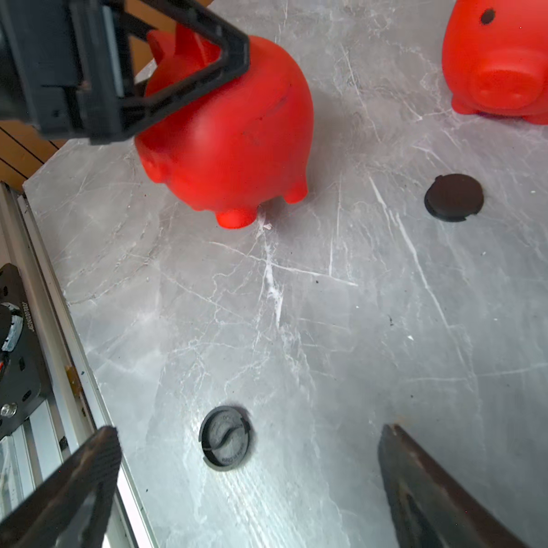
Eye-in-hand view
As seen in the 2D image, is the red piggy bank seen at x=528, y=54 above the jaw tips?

Yes

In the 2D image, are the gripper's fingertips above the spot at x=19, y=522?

Yes

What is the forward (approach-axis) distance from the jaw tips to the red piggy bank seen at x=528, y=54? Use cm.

14.0

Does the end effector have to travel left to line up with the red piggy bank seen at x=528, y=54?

No

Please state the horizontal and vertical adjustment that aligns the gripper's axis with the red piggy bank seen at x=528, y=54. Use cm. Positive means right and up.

15.3, 11.1

